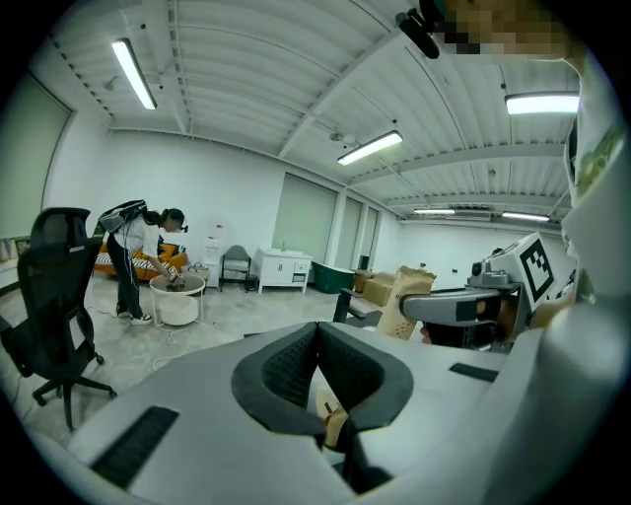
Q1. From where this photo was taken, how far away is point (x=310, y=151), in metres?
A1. 2.891 metres

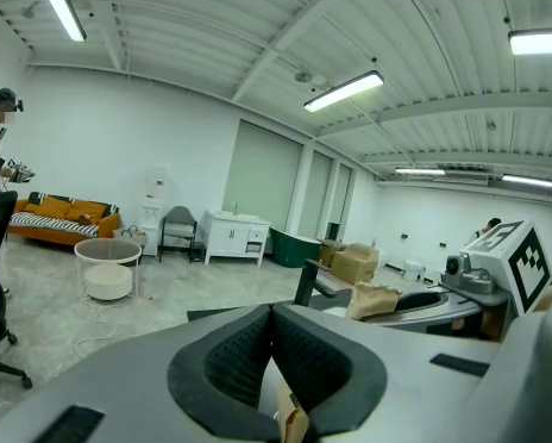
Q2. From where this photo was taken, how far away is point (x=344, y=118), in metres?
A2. 3.195 metres

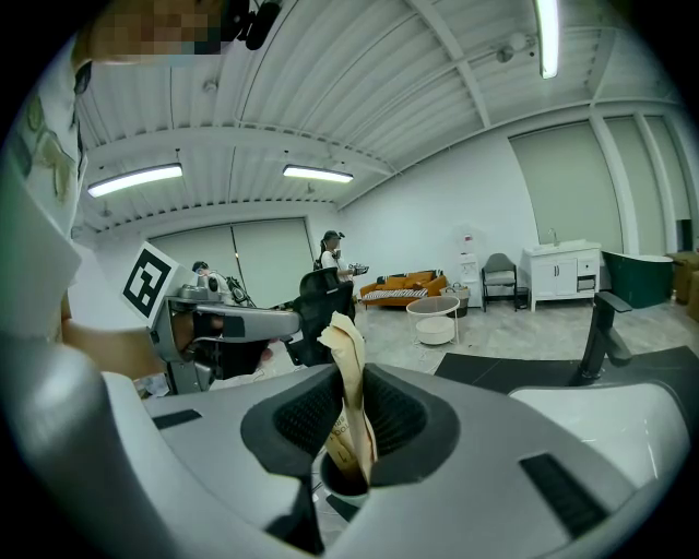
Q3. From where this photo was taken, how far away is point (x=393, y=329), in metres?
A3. 2.622 metres

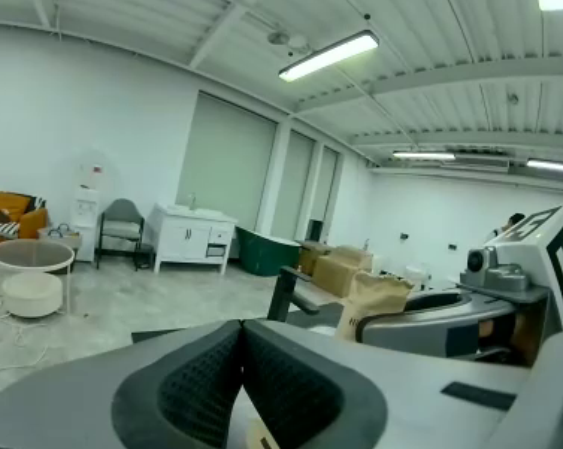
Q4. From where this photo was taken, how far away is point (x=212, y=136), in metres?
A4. 3.337 metres

